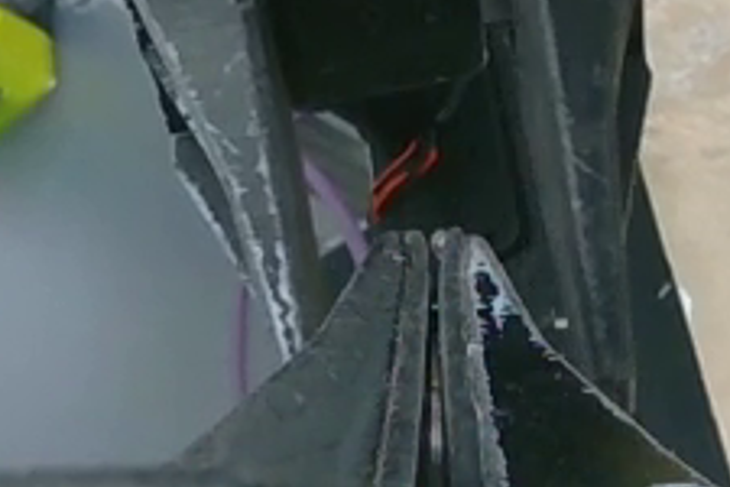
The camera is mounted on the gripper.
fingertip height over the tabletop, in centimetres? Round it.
about 29cm
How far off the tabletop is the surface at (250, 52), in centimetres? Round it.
about 29cm
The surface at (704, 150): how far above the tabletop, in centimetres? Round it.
about 0cm
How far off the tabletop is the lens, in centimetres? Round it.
about 39cm
